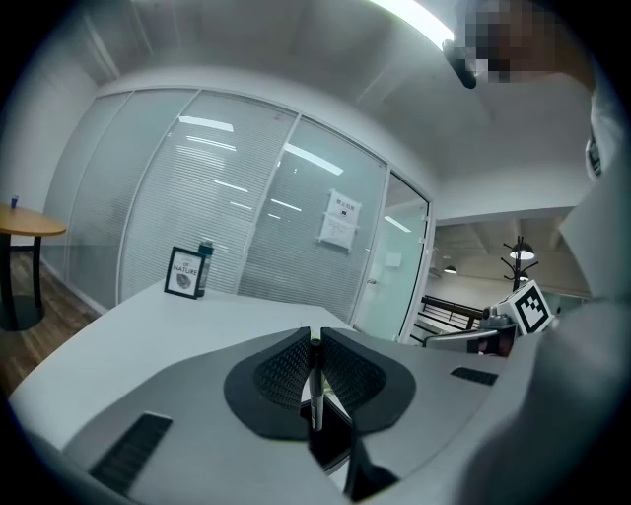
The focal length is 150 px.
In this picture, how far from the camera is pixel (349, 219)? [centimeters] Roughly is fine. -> around 135 centimeters
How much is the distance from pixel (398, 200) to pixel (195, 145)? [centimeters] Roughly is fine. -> around 235 centimeters
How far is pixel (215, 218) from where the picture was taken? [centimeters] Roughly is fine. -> around 97 centimeters
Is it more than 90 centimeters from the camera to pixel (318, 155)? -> yes
